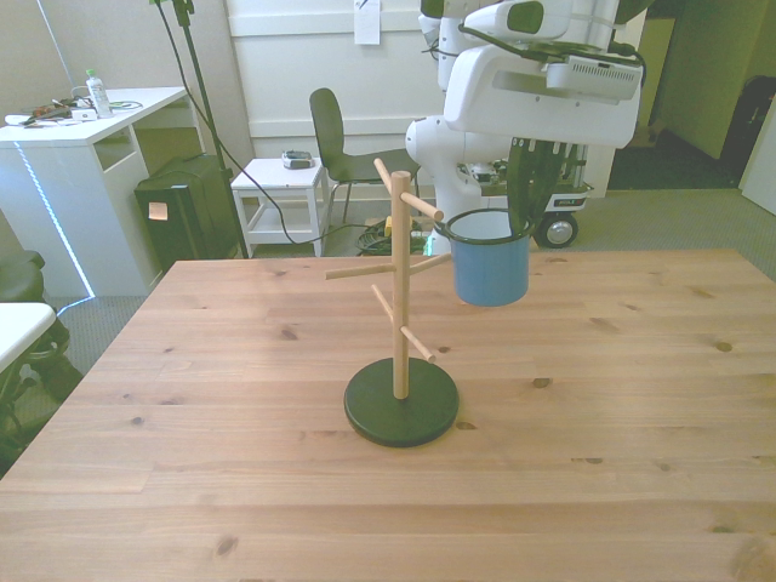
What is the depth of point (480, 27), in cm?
40.8
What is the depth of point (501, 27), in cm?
39.3
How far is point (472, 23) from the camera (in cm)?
42.2
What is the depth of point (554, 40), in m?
0.404
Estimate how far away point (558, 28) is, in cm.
40.0
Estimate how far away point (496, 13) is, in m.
0.391
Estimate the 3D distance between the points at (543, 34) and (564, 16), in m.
0.020
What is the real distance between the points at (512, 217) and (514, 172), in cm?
4.7
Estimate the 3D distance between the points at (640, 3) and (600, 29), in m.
0.127
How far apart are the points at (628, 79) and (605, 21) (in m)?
0.075
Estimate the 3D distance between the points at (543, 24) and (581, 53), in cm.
4.8
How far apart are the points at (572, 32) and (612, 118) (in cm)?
10.6
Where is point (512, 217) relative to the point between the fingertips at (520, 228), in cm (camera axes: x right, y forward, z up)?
-1.0, -0.5, 1.1
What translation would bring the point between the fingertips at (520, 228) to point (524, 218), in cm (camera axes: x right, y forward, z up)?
-0.1, -1.6, 0.8
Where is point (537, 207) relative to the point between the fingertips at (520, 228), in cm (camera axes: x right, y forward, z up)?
1.3, -1.7, 1.9
